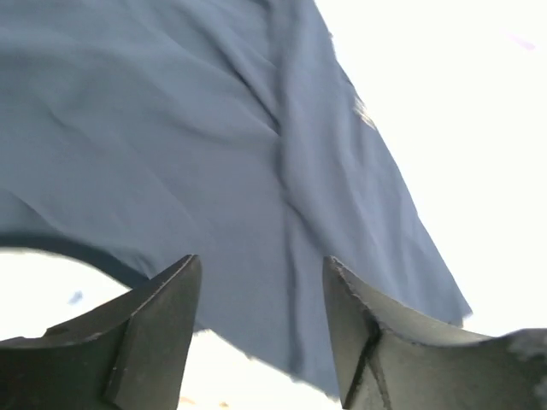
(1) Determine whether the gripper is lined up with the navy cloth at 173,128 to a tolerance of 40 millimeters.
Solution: no
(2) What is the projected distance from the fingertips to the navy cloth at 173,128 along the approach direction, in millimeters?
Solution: 162 millimeters
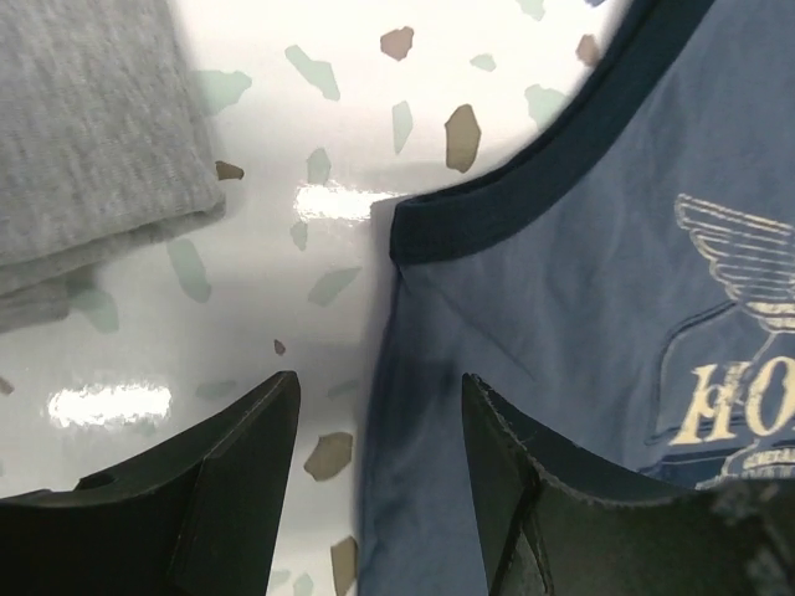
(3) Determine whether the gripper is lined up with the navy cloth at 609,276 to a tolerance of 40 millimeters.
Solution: no
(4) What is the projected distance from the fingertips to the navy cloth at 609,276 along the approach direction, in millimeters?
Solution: 47 millimeters
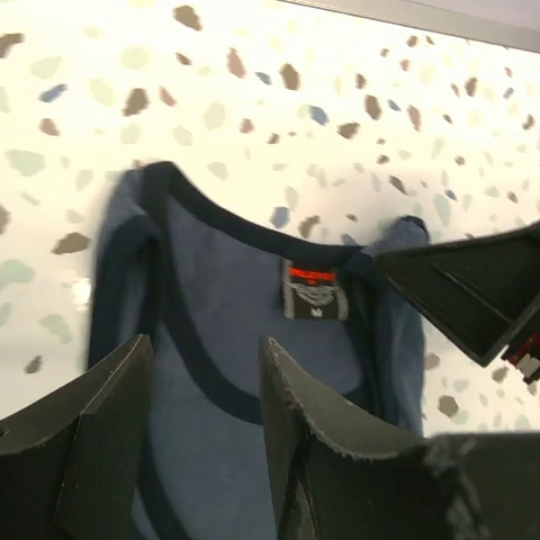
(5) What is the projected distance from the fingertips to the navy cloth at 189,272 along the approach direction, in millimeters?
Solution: 94 millimeters
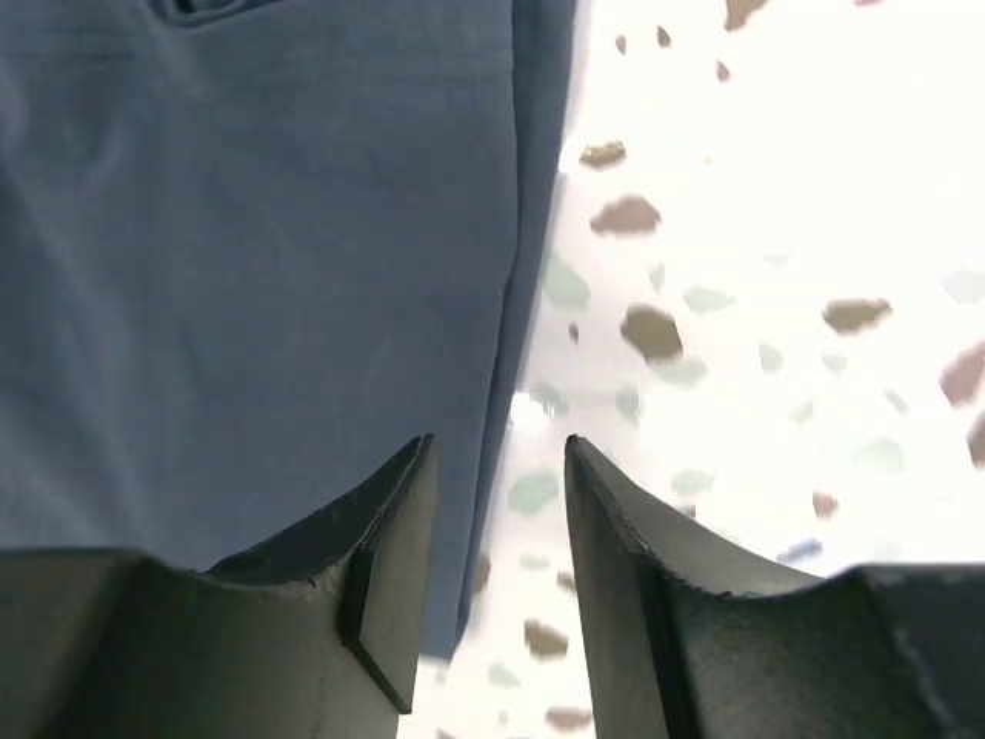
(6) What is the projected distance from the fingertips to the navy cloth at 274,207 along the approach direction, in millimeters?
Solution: 89 millimeters
